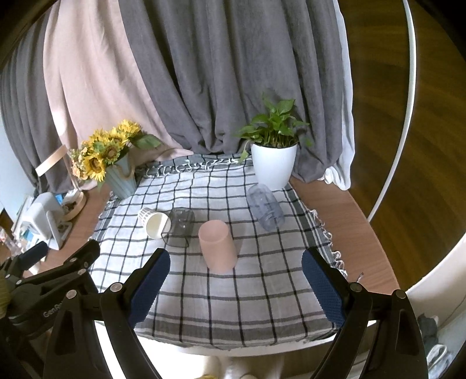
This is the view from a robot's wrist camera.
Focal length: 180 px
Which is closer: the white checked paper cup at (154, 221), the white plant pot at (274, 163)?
white checked paper cup
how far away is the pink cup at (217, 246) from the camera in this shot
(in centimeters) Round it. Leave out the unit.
31
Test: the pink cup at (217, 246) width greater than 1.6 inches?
yes
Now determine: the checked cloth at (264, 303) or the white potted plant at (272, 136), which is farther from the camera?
white potted plant
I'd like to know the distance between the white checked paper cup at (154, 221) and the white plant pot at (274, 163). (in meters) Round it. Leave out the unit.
0.36
